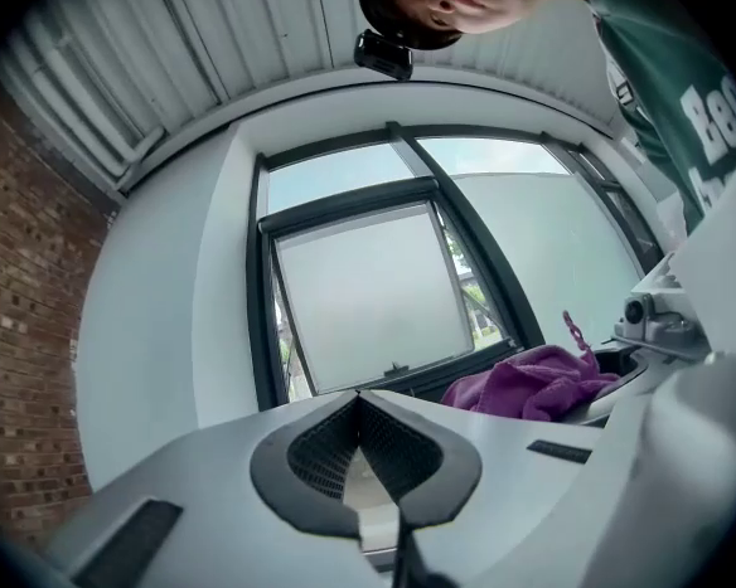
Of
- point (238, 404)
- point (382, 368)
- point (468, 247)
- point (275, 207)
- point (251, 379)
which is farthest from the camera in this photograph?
point (275, 207)

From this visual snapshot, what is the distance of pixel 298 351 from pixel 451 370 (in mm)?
610

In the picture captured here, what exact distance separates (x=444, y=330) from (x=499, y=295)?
0.29 meters

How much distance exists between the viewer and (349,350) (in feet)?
2.61

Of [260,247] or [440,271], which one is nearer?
[260,247]

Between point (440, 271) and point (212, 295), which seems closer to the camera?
point (212, 295)

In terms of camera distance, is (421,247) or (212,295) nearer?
(212,295)

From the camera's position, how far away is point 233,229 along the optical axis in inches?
23.48

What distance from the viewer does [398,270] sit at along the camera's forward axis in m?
0.85

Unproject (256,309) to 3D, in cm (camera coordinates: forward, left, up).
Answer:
(58.6, 37.8, -5.1)

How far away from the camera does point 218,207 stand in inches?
20.11

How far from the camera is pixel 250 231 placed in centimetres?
70.1

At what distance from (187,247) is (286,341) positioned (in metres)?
0.50

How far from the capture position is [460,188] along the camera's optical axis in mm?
905

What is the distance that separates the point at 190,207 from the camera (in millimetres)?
476

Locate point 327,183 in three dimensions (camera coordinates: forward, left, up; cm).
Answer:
(98.1, 22.6, 63.2)

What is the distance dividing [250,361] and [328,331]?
0.35m

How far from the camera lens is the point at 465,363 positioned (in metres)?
0.54

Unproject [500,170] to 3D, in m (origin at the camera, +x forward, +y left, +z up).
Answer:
(0.991, -0.875, 0.807)

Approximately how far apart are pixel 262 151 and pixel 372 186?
0.82 meters

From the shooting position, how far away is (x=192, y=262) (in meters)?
0.39

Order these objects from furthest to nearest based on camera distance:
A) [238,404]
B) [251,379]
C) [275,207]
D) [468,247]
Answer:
[275,207], [468,247], [251,379], [238,404]

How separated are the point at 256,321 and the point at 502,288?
2.794 feet
